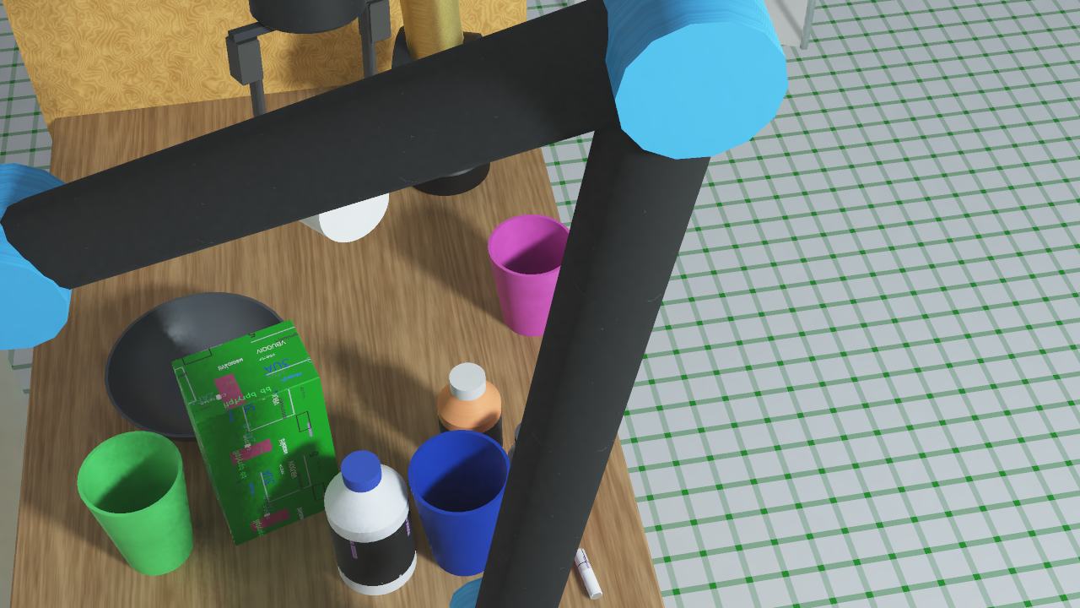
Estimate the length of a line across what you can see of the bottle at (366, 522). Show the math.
Actual size ≈ 6.4 cm
Opposite edges: (329, 529), (410, 516)
Apparent size = sqrt((410 - 329)^2 + (529 - 516)^2) = 82 px
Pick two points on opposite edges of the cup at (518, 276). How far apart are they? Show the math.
Actual size ≈ 10.7 cm
Opposite edges: (506, 324), (534, 214)
Apparent size = sqrt((534 - 506)^2 + (324 - 214)^2) = 114 px
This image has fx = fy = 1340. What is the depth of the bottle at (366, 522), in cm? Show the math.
Distance = focal length * actual size / apparent size = 1340 * 6.4 / 82 = 104.6 cm
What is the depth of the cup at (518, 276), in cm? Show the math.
Distance = focal length * actual size / apparent size = 1340 * 10.7 / 114 = 125.8 cm
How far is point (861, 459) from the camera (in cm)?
223.2
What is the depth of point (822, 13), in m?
3.047
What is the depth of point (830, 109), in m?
2.825
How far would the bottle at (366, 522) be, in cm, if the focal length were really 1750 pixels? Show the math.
Distance = focal length * actual size / apparent size = 1750 * 6.4 / 82 = 136.6 cm
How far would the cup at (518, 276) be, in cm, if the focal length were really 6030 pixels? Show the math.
Distance = focal length * actual size / apparent size = 6030 * 10.7 / 114 = 566.0 cm
